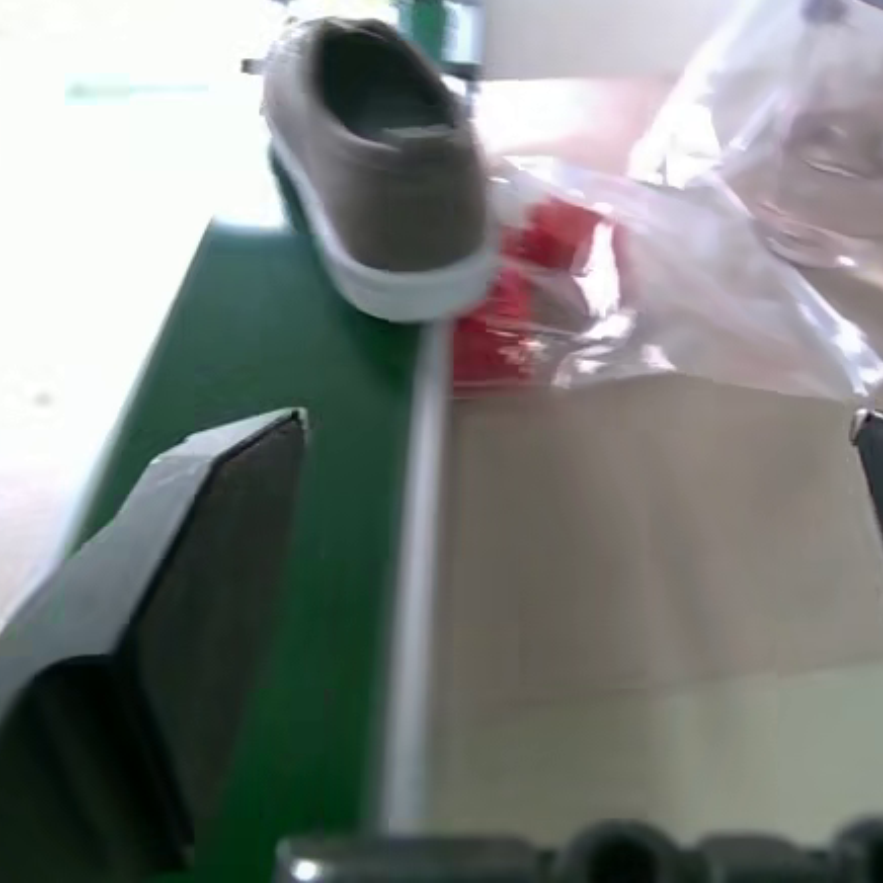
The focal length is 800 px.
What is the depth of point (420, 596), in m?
0.181
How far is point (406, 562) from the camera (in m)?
0.186
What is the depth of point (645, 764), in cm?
21.7
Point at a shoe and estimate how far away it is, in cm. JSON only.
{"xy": [379, 154], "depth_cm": 21.6}
